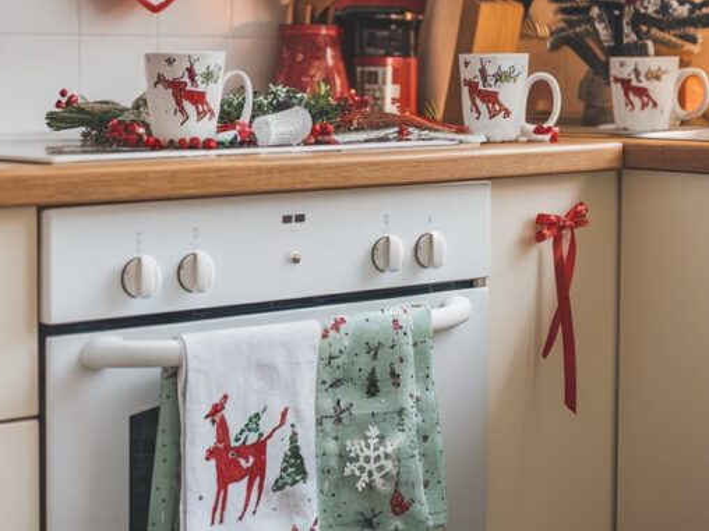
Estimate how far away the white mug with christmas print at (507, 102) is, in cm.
178.9
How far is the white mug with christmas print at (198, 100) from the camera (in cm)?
154.0
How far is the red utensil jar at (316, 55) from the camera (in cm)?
199.8
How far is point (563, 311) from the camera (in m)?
1.714
